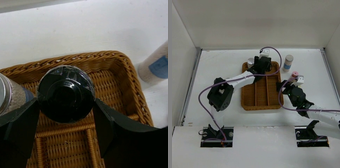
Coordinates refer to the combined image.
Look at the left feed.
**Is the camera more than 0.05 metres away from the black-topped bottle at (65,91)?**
yep

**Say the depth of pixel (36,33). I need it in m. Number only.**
0.331

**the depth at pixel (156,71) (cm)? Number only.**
26.8

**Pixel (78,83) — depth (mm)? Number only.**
120

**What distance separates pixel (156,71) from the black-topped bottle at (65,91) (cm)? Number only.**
21.7

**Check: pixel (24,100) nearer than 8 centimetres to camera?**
nope

